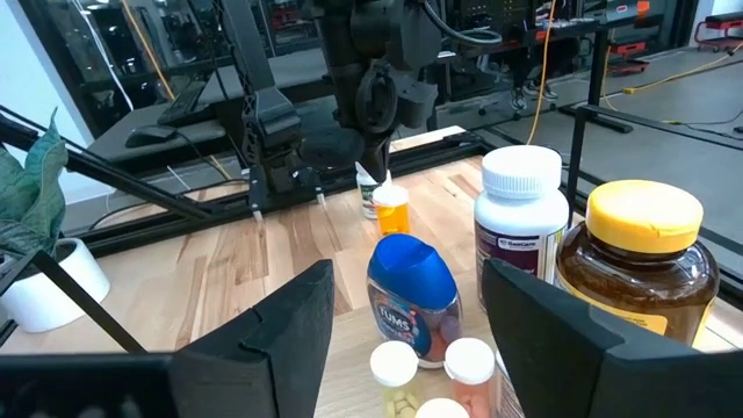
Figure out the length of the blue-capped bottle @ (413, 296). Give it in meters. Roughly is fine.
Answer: Probably 0.09 m.
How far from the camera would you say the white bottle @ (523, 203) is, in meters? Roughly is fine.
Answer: Looks like 0.24 m.
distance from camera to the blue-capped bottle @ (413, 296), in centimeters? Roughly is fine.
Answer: It's about 23 cm away.
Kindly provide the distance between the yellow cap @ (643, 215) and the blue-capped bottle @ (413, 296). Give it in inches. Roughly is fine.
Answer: The distance is about 5 in.
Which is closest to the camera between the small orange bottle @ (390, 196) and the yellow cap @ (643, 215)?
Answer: Closer: the yellow cap
